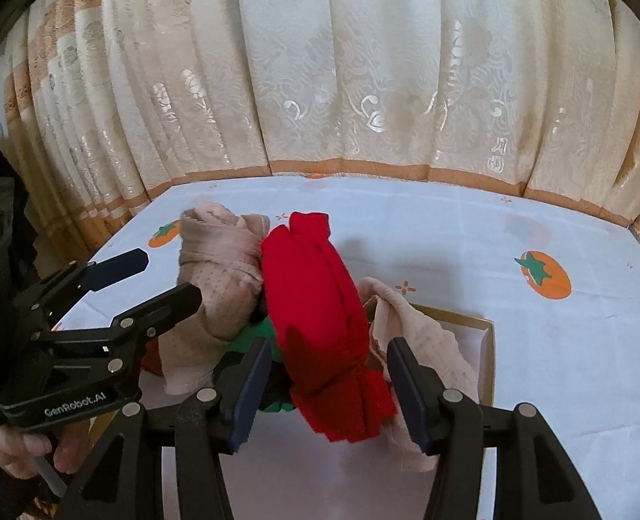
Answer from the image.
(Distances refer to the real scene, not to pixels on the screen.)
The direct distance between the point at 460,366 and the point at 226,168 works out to 598 millimeters.
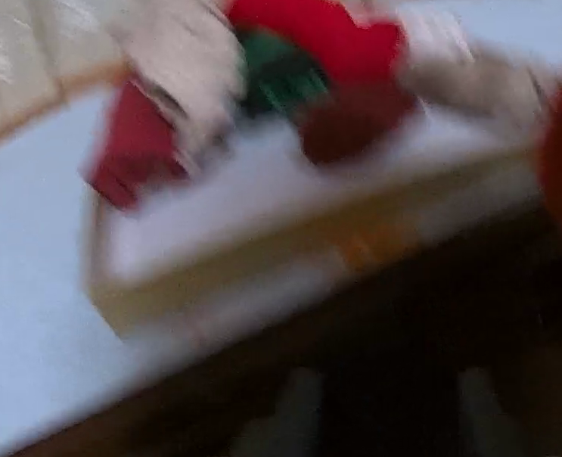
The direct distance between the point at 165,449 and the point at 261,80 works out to 228 millimeters.
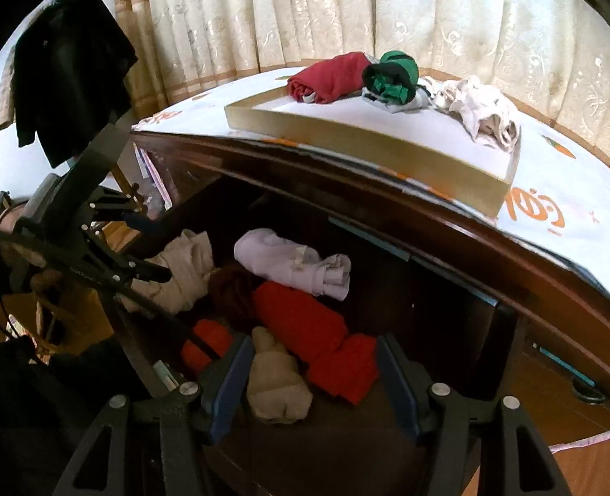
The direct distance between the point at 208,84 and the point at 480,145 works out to 1144 millimeters.
